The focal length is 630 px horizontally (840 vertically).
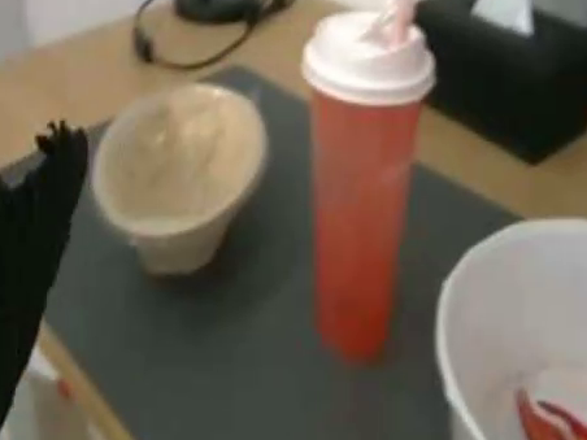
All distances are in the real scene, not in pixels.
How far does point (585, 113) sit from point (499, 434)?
0.42 metres

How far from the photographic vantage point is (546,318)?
472mm

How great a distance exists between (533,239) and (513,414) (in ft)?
0.31

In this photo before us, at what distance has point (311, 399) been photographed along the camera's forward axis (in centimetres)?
47.8

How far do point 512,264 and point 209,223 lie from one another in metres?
0.23

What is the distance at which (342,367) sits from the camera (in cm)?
49.9

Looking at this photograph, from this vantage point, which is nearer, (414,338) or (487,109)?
(414,338)

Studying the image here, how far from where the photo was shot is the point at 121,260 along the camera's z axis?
0.59 metres

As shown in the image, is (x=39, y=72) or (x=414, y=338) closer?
(x=414, y=338)

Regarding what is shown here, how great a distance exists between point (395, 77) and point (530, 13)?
43.7 centimetres

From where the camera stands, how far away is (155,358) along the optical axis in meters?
0.51

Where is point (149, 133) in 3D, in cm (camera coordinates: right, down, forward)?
(-14.2, -6.5, 62.3)

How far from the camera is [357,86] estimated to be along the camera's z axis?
1.310ft

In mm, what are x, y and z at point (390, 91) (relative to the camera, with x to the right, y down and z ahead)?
(61, -61, 396)

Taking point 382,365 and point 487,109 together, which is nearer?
point 382,365

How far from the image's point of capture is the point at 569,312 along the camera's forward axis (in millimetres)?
472

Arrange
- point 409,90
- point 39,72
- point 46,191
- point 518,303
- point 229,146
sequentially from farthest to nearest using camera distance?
point 39,72 > point 229,146 > point 518,303 > point 409,90 > point 46,191

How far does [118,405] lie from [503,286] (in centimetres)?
28.7

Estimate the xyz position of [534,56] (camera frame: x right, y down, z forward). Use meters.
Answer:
(0.266, -0.136, 0.686)

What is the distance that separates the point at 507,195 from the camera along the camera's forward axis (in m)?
0.67

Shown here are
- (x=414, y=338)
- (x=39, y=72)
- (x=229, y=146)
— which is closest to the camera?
(x=414, y=338)

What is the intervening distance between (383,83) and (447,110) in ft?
1.36

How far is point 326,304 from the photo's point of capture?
1.617 ft
